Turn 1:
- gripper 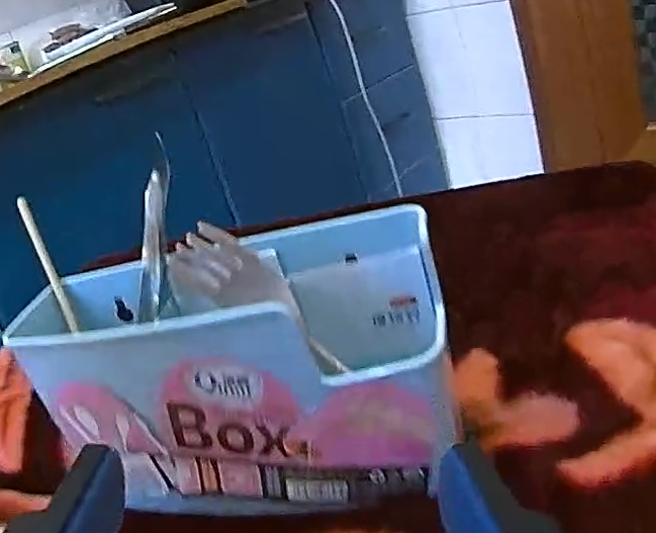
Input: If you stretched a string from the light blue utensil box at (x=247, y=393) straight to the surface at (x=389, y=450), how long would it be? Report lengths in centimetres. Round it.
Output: ~6 centimeters
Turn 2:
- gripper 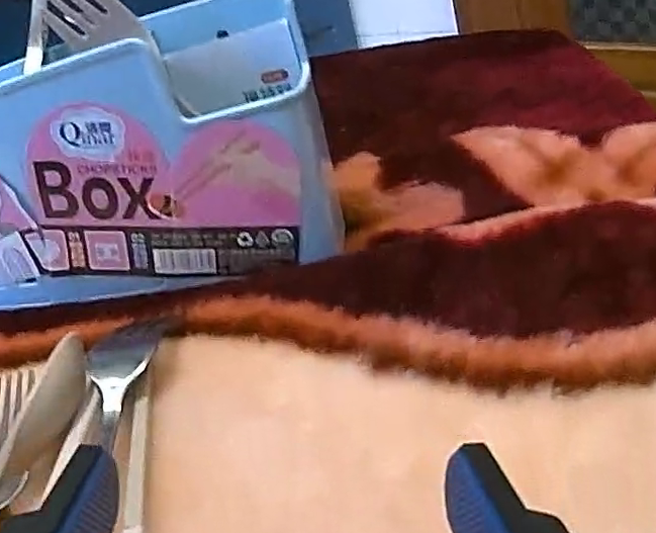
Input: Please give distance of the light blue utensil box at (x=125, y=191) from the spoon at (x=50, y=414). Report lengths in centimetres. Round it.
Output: About 10 centimeters, straight-line.
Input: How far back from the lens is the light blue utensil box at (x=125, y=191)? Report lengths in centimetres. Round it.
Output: Depth: 24 centimeters.
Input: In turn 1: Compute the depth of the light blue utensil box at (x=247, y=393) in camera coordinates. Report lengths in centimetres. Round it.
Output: It's about 23 centimeters away.
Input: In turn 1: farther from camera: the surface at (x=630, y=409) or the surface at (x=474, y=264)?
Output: It would be the surface at (x=474, y=264).
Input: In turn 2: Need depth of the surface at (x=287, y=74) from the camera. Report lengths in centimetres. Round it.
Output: Around 27 centimeters.
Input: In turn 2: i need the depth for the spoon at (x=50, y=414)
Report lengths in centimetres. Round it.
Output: I'd estimate 18 centimeters.
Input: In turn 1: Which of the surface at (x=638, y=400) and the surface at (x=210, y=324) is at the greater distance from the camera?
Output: The more distant is the surface at (x=638, y=400).
